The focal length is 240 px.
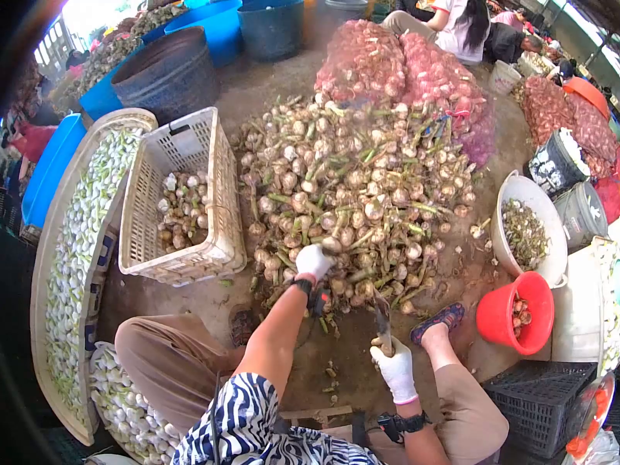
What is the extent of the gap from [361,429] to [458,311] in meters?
0.518

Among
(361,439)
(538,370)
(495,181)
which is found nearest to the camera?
(361,439)

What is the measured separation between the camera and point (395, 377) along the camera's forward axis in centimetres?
35.7

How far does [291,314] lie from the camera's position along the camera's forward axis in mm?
443

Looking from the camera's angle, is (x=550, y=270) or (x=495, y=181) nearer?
(x=550, y=270)

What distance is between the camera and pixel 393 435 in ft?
1.067

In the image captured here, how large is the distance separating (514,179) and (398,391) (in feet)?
3.675

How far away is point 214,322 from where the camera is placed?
75.9 centimetres

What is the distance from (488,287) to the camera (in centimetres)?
76.3

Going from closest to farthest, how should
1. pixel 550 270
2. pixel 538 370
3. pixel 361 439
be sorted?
pixel 361 439, pixel 538 370, pixel 550 270

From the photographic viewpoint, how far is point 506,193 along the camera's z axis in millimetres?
856

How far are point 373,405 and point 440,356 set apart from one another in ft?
0.996

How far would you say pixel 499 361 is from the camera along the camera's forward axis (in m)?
0.641

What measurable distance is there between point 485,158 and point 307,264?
3.303 feet

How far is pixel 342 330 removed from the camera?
0.730 metres

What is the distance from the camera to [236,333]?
0.702 metres

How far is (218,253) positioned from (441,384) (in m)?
0.713

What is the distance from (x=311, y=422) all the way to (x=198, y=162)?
1.070m

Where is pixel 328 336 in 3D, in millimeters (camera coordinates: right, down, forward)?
(52, 339, 722)

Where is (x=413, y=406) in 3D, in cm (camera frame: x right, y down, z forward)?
(18.3, 33.1, 32.8)

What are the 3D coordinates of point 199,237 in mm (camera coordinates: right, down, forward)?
(-400, 16, 788)

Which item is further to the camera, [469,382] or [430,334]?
[430,334]
